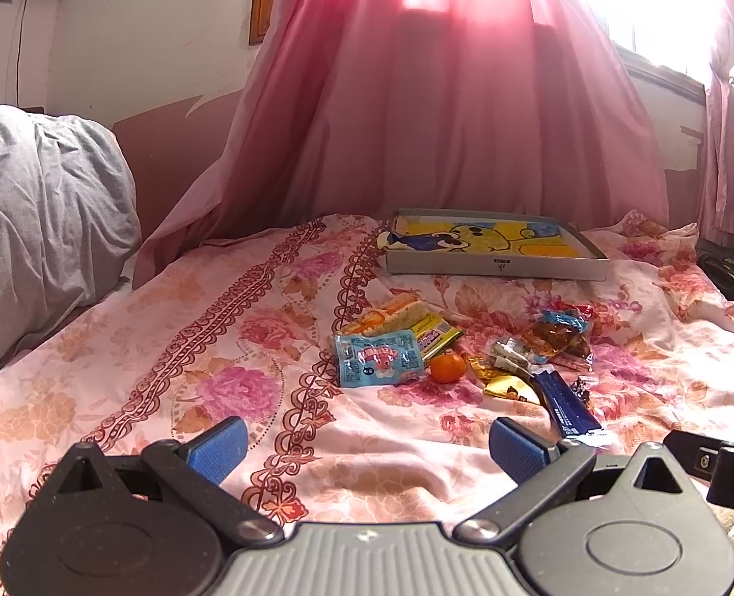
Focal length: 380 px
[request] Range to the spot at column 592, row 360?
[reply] Close to 423 mm.
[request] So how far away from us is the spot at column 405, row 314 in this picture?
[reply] The camera is 465 mm from the spot at column 405, row 314.
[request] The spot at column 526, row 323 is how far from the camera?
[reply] Somewhere near 498 mm.
